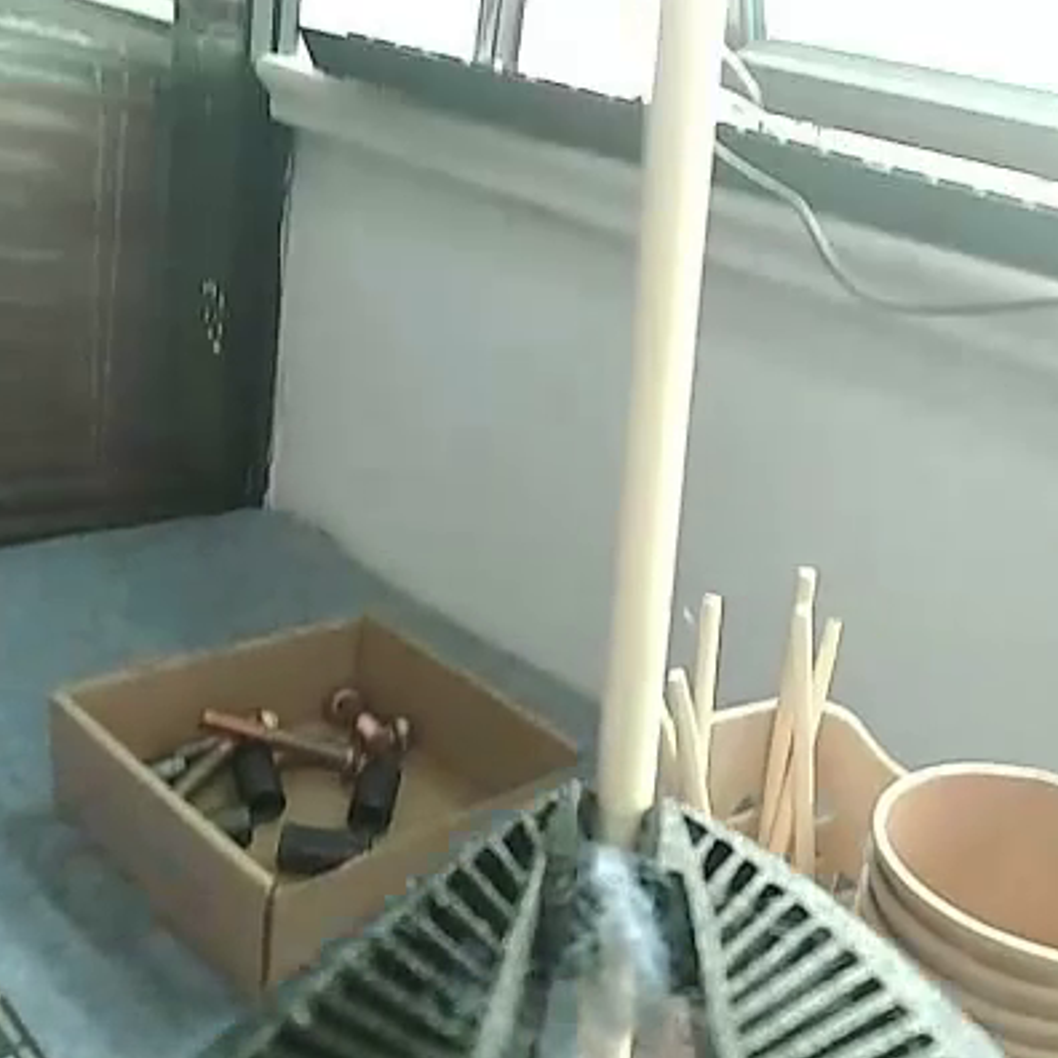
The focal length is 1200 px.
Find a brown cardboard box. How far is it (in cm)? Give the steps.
Position in the image: (482, 757)
Opposite edges: (127, 869), (424, 651)
Apparent size = √((424 - 127)² + (869 - 651)²) = 368 px
True size ≈ 15.9 cm
Distance from the camera = focal length × true size / apparent size = 1200 × 15.9 / 368 = 51.8 cm
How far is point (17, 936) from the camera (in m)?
0.422
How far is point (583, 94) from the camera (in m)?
0.534
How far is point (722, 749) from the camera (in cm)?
33.4
